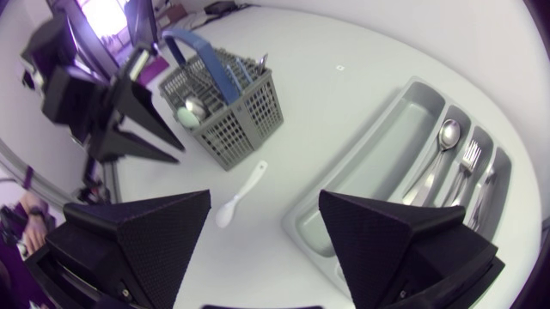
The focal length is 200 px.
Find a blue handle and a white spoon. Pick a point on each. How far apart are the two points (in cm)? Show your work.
Blue handle: at (207, 63), depth ≈ 20.1 cm
White spoon: at (241, 193), depth ≈ 30.8 cm
Gap across the image ≈ 17.3 cm
Depth gap = 30.8 − 20.1 = 10.7 cm
Distance = √(gap across the image² + depth gap²) = √(17.3² + 10.7²) = 20.3 cm
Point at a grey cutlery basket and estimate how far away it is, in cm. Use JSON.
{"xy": [250, 112], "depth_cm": 28.6}
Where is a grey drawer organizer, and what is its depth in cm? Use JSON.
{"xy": [364, 172], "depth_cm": 27.0}
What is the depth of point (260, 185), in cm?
30.7
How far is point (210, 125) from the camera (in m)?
0.25
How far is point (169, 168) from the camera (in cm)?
38.2
